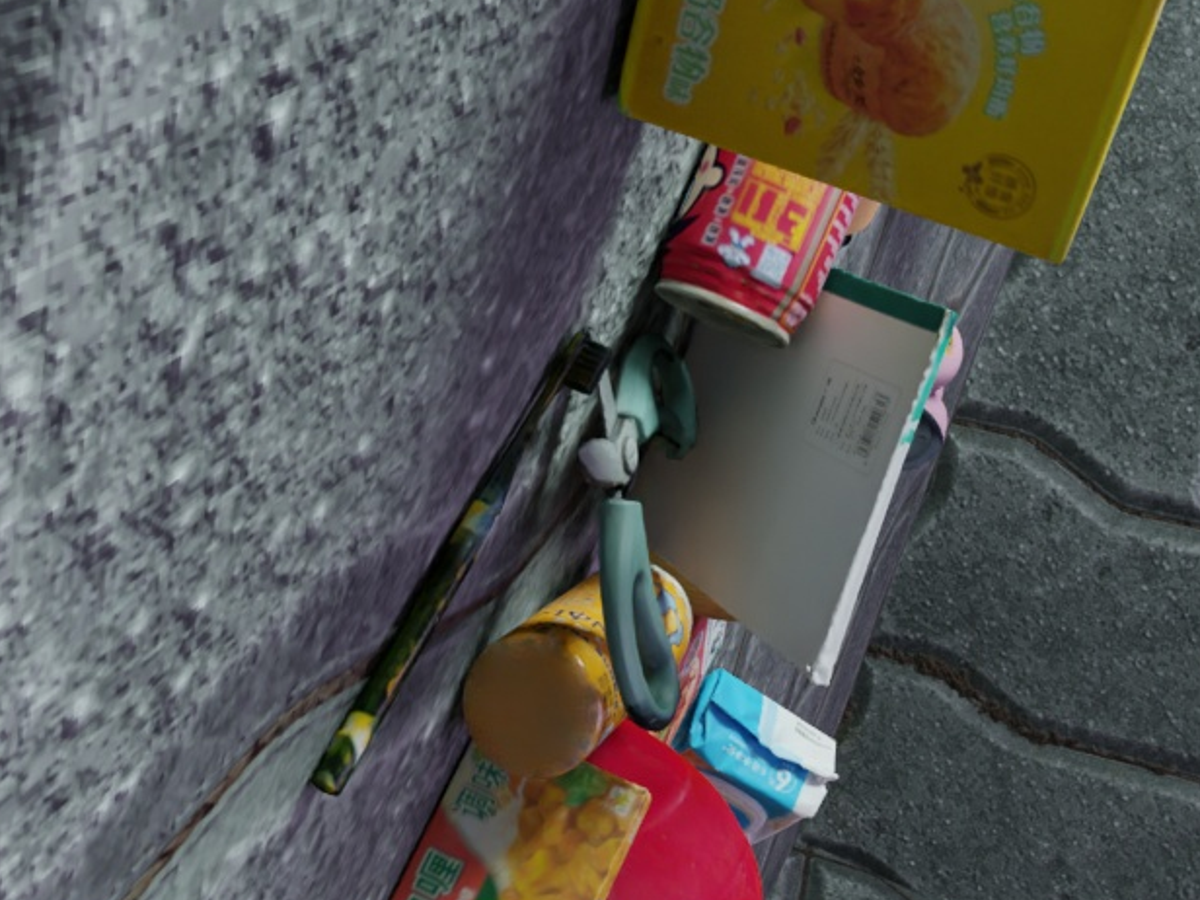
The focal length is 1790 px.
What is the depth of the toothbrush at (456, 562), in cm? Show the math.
Opposite edges: (593, 340), (312, 788)
True size across the view ≈ 18.0 cm
Apparent size = √((593 − 312)² + (788 − 340)²) = 529 px
Depth = focal length × true size / apparent size = 1790 × 18.0 / 529 = 60.9 cm
